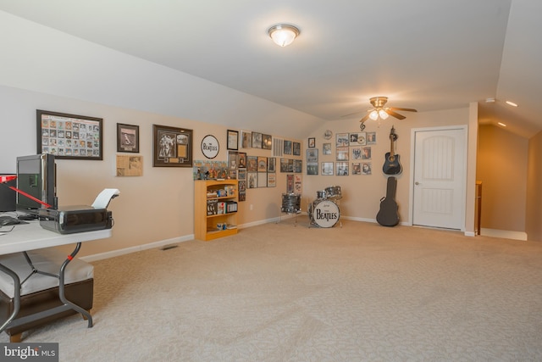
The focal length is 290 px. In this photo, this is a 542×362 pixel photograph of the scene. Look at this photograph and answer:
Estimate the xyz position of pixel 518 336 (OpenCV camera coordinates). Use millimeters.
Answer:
(1866, 1167, 2219)

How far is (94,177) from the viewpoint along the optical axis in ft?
12.7

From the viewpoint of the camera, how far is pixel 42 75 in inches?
128

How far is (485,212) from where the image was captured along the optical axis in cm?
755

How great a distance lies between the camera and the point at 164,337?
216 centimetres

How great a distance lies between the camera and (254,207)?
21.5ft

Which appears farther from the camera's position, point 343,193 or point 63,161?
point 343,193

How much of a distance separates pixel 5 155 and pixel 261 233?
388cm

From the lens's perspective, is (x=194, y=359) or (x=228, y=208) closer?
(x=194, y=359)

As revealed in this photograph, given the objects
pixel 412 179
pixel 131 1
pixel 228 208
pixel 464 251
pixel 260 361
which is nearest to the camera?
pixel 260 361

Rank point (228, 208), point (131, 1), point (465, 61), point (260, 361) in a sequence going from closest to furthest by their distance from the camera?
point (260, 361) → point (131, 1) → point (465, 61) → point (228, 208)

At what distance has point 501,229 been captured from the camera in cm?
730

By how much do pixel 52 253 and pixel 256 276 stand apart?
1.98 m

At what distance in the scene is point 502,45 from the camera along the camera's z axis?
2988 mm

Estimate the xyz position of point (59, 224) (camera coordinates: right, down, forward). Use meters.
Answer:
(-1.40, 0.29, 1.96)

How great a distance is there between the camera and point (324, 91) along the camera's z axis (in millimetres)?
4840

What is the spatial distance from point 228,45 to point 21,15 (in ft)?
6.01

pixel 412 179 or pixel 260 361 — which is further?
pixel 412 179

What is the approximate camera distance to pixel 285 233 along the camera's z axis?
5.70 m

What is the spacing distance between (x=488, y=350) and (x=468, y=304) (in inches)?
29.9

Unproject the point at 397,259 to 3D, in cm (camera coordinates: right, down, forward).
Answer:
(175, 109, 407)

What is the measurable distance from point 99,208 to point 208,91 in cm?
299

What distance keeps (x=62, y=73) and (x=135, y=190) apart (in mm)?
1734
